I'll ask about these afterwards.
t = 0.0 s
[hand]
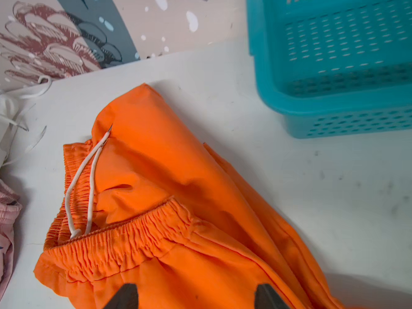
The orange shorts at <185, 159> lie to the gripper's left.
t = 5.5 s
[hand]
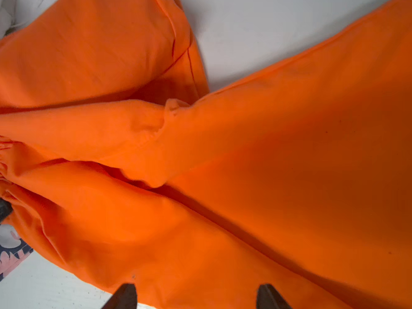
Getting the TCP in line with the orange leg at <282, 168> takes 2.9in to the right and 0.6in up.
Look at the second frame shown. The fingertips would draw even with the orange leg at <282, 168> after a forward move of 3.8in.
